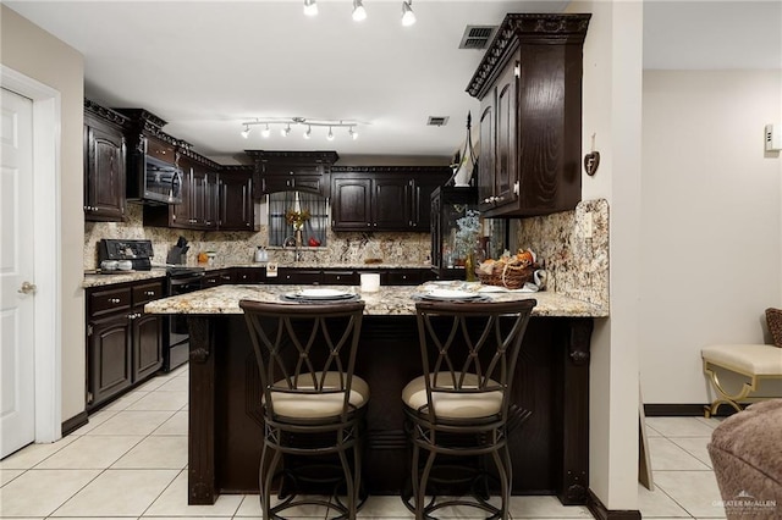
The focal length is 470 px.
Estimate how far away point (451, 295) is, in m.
2.11
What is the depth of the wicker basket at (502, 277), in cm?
276.2
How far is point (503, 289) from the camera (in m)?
2.71
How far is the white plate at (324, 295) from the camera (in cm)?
214.1
